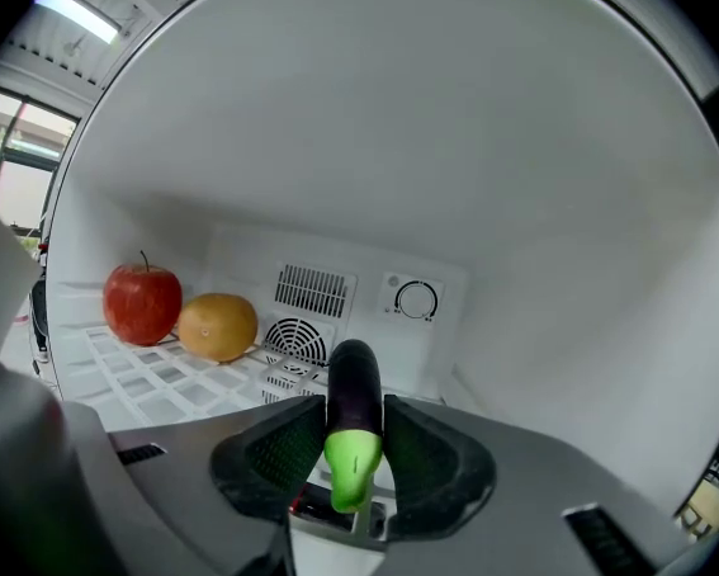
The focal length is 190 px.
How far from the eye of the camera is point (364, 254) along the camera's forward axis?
20.7cm

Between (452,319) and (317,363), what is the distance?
0.16m

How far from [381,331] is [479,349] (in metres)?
0.10

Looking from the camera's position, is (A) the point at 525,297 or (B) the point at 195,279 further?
(B) the point at 195,279

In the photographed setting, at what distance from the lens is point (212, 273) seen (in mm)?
235

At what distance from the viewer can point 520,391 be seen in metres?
0.08

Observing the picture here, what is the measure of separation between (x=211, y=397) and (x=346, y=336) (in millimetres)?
141

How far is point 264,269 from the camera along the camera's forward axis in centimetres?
22.5

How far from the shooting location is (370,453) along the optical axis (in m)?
0.08

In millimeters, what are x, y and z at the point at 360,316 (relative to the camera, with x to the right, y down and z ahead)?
(1, 31, 206)

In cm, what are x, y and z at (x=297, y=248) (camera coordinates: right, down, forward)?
(-7.3, -4.8, 21.9)

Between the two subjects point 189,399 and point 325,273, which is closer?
point 189,399

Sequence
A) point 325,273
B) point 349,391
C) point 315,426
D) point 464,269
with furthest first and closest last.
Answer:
1. point 325,273
2. point 464,269
3. point 349,391
4. point 315,426

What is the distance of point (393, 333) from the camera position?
20.0cm

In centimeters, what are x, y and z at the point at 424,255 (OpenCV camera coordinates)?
(6.7, -3.4, 19.2)

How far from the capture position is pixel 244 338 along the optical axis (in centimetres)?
14.2

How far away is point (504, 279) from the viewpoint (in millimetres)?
126

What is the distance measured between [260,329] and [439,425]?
220mm

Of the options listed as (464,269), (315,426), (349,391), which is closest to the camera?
(315,426)

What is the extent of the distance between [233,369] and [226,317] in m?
0.05

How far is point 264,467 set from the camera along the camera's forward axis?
0.05 metres

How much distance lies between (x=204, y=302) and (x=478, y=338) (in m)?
0.23

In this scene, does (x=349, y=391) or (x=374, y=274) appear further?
(x=374, y=274)
